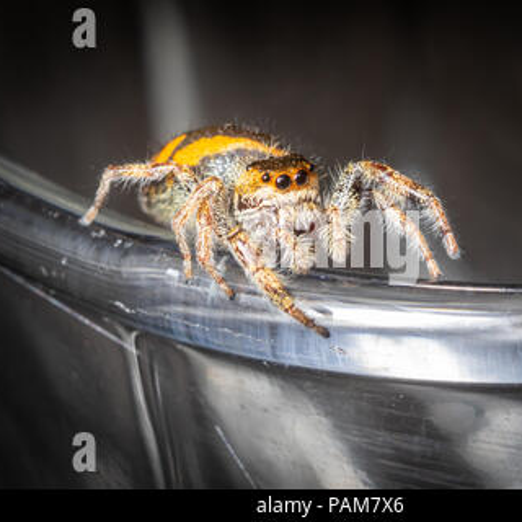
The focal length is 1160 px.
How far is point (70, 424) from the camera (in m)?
0.048
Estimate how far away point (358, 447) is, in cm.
4.2
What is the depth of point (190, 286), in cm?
4.2
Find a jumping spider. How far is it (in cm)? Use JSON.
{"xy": [268, 204], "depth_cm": 5.5}
